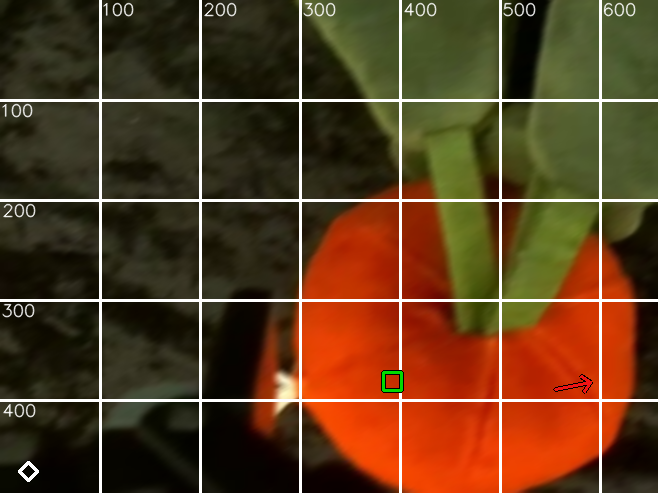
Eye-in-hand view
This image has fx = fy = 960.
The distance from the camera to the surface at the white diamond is 105 millimeters.
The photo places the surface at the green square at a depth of 200 millimeters.
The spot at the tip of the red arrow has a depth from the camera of 201 millimeters.
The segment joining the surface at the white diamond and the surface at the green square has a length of 106 millimeters.
